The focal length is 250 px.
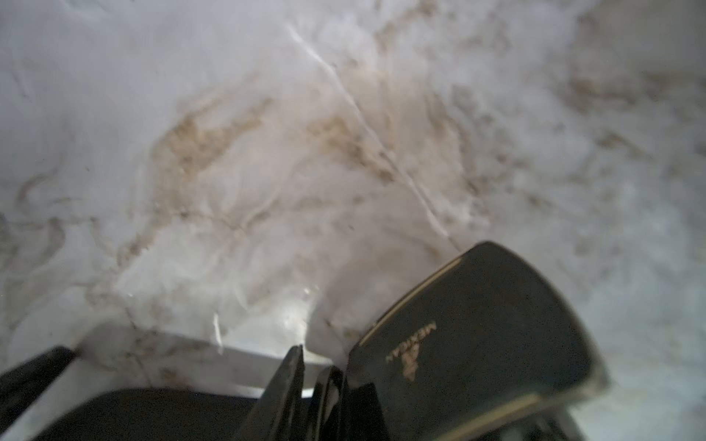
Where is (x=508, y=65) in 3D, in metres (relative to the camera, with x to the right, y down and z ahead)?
(0.050, -0.044, 0.076)

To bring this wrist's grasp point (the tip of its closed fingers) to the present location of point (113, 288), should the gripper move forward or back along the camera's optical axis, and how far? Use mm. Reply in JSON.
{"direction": "forward", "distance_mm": 21}

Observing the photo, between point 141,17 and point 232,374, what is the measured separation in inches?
5.52

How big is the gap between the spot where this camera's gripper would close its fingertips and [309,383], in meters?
0.024

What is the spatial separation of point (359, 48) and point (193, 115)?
0.219 feet

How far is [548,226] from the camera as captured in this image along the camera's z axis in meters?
0.081

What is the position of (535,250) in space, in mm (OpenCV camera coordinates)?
(63, 10, 83)

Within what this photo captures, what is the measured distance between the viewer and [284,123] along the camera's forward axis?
0.297 feet

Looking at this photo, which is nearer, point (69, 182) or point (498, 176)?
point (498, 176)

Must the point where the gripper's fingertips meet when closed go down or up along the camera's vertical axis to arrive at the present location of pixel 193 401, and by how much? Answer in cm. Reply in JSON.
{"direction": "down", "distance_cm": 2.7}

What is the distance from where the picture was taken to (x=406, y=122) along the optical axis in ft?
0.274

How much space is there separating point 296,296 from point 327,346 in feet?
0.076

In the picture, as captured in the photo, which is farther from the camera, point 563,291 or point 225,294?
point 225,294

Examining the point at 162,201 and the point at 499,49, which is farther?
the point at 162,201

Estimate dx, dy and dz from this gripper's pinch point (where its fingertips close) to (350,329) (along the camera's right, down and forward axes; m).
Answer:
(0.001, -0.010, 0.003)

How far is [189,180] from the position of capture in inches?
3.96

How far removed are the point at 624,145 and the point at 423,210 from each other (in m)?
0.061

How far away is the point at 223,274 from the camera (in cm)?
10.5

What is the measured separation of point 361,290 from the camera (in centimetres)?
9.5

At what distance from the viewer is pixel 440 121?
0.082 meters

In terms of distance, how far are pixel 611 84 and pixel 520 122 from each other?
0.025 m

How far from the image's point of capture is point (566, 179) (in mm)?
78

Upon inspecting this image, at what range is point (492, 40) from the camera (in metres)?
0.076

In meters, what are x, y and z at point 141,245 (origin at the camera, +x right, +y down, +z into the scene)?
(-0.092, 0.011, 0.110)

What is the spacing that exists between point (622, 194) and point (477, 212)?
0.042 meters
